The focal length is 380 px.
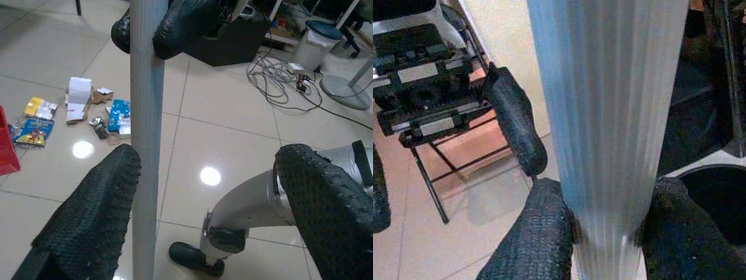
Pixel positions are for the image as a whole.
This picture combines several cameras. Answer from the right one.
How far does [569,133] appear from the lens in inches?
2.50

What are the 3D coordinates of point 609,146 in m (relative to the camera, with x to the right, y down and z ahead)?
(0.008, 0.001, 0.063)

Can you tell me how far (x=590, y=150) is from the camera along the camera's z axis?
64 millimetres

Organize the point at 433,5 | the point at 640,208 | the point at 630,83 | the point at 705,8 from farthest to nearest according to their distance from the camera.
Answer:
the point at 705,8
the point at 433,5
the point at 640,208
the point at 630,83

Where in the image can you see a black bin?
(733,210)

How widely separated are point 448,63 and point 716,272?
18.3cm

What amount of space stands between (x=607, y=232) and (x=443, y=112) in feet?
0.538

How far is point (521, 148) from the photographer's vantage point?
192mm

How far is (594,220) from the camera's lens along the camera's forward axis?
0.264 ft

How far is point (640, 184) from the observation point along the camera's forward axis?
0.237 ft

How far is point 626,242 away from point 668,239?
20mm

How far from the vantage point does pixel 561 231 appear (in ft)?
0.240

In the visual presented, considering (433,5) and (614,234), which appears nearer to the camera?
(614,234)

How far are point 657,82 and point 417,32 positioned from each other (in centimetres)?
18.8

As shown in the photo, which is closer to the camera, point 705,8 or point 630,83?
point 630,83

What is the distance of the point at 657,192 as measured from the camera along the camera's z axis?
0.286 ft

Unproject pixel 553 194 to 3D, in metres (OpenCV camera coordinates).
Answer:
(-0.001, 0.013, 0.085)

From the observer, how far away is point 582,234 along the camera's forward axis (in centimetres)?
8.9
